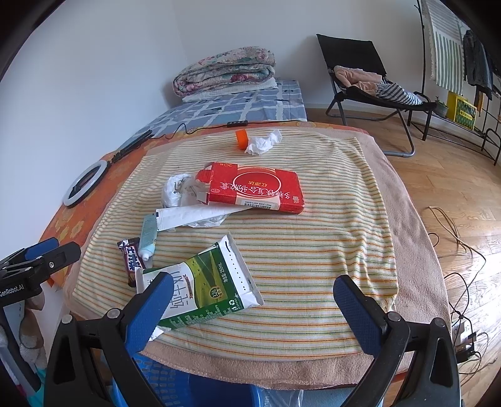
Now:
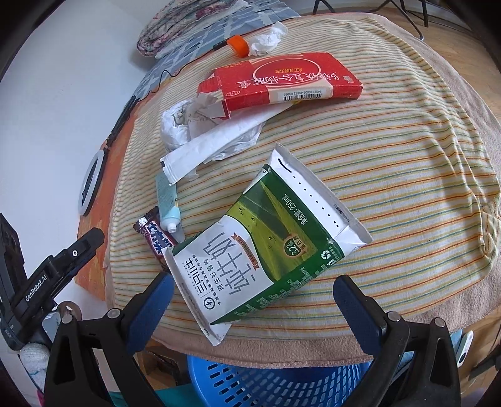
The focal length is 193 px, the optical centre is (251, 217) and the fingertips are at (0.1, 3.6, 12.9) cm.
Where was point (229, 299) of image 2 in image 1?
[168, 310]
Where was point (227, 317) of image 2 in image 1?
[163, 321]
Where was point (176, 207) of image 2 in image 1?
[153, 245]
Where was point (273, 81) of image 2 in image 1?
[243, 190]
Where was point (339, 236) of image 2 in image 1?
[243, 295]
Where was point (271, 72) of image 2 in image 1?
[246, 182]
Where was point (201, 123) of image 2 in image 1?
[190, 197]
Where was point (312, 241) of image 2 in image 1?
[226, 292]
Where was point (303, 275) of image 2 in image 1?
[216, 310]
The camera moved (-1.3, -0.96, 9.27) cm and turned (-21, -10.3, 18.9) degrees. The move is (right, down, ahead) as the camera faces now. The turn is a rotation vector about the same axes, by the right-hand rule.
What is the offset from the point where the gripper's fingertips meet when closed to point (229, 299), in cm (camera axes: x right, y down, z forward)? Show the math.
Same point in image 1: (168, 310)
Lens distortion: too large to triangulate
Depth ≈ 12.7 cm
Right of the camera ≈ -1.6 cm
Down from the camera ≈ 5.8 cm
From the fingertips = (right, down, depth) - fingertips = (-1.6, 5.8, 12.7) - (0.1, 3.6, 12.9) = (-1.7, 2.2, -0.2) cm
Between the fingers? no
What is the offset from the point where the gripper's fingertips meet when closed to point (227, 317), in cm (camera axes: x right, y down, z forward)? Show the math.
Same point in image 1: (163, 321)
Lens distortion: too large to triangulate
Depth ≈ 12.5 cm
Right of the camera ≈ -1.8 cm
Down from the camera ≈ 7.2 cm
From the fingertips = (right, down, depth) - fingertips = (-1.8, 7.2, 12.5) - (0.1, 3.6, 12.9) = (-1.9, 3.6, -0.4) cm
Between the fingers? no
